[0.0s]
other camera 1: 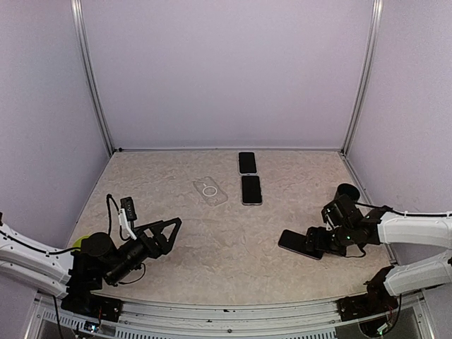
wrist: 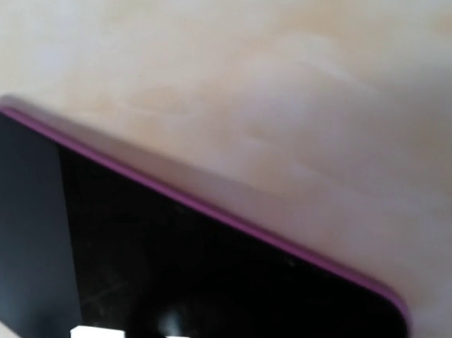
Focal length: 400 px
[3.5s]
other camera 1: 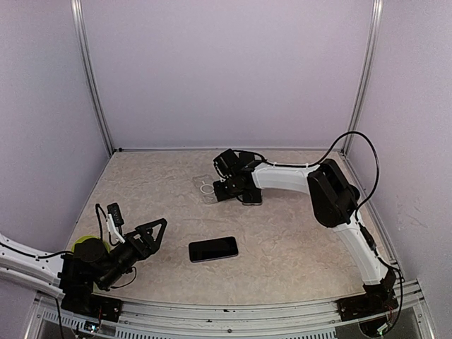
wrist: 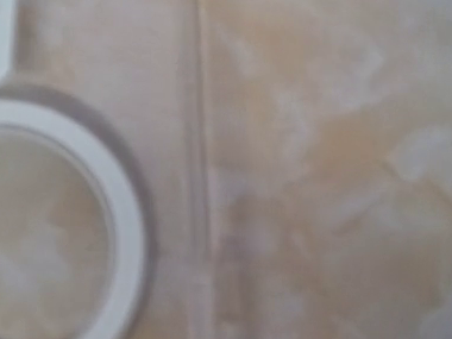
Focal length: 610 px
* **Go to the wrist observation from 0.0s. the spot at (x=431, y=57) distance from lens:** 3 inches
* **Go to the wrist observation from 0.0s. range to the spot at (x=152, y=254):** 4 inches
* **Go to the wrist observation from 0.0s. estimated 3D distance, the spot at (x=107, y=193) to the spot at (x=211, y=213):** 1 inch
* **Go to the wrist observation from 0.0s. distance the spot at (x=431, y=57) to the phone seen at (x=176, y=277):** 3 inches
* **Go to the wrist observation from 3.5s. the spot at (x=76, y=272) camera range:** 4 inches
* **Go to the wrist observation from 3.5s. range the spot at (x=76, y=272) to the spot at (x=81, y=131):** 1 inch
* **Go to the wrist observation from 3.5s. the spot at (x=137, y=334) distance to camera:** 4 inches
